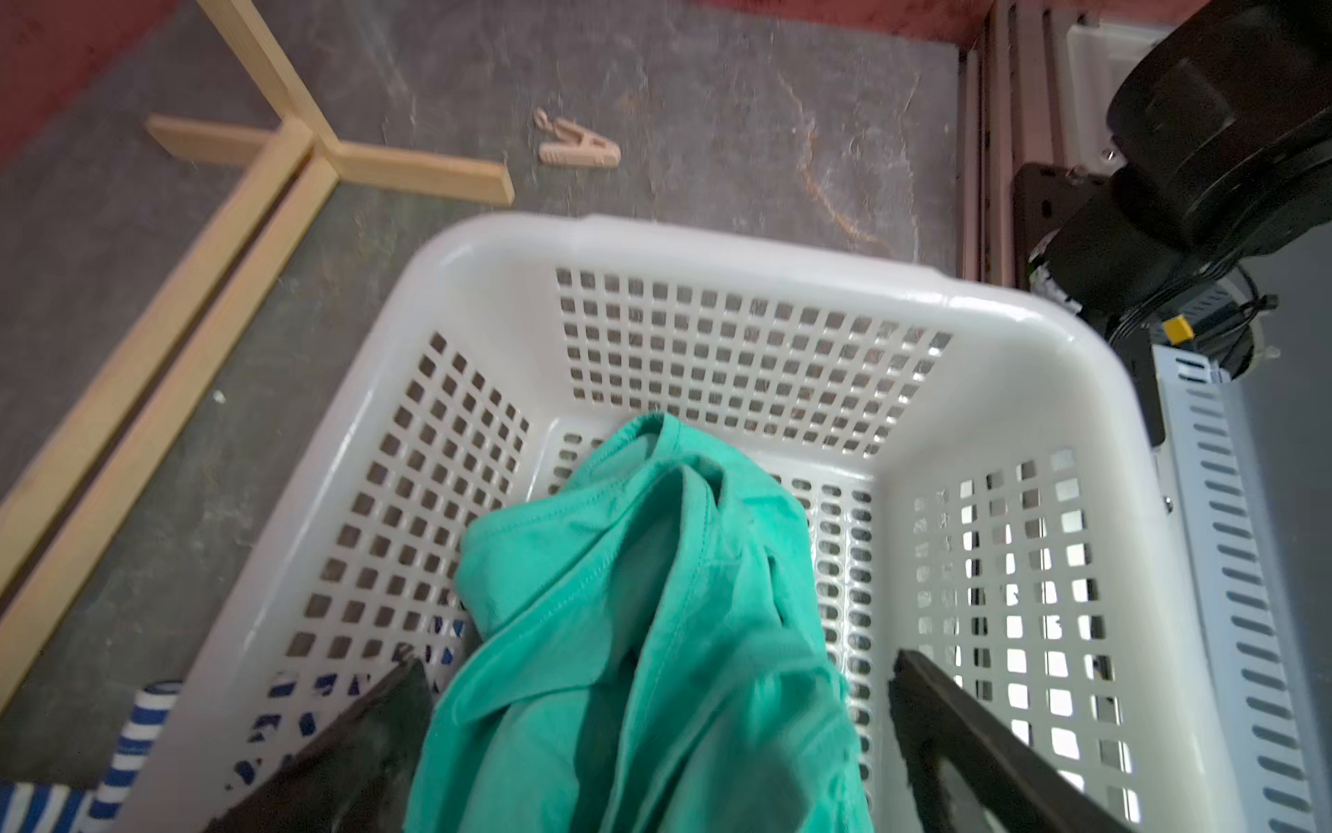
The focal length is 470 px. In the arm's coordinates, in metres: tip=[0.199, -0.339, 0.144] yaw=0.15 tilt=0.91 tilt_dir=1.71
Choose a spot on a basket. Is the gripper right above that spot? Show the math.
Basket: at (936, 409)
Going straight down, the gripper lands at: (661, 668)
Error right in the picture ~ 0.124 m
Error up in the picture ~ 0.095 m
Picture right, in the arm's axes = (cos(yaw), sin(yaw)) = (cos(0.15), sin(0.15)) = (0.989, 0.149)
Picture up, in the arm's axes = (-sin(yaw), cos(yaw)) = (-0.149, 0.989)
Move = error right * picture right + error up * picture up = 0.124 * (0.989, 0.149) + 0.095 * (-0.149, 0.989) = (0.108, 0.112) m
Goal = tip + move = (0.199, -0.339) + (0.108, 0.112) = (0.307, -0.227) m
Length of the move = sqrt(0.108**2 + 0.112**2) = 0.156 m
Lined up (within 0.02 m)? 0.156 >= 0.02, so no
